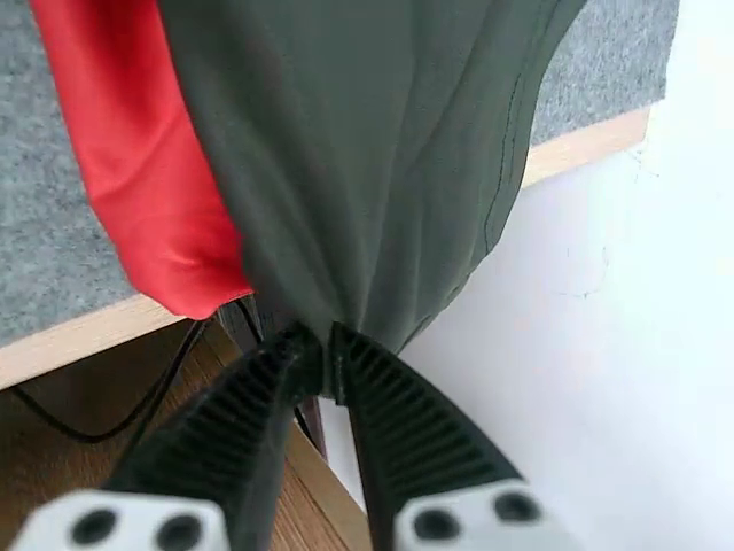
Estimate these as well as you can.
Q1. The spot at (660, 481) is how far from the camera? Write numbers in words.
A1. Forty-seven centimetres

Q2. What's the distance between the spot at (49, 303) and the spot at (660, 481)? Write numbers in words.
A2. Fifty-one centimetres

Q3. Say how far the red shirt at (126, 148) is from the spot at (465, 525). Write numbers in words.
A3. Fourteen centimetres

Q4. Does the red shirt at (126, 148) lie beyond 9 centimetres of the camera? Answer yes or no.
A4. Yes

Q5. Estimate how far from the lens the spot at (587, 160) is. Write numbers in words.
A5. Thirty centimetres

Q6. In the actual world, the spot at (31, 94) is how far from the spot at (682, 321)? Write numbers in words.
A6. Forty-three centimetres

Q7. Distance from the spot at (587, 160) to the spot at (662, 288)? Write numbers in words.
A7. Sixteen centimetres

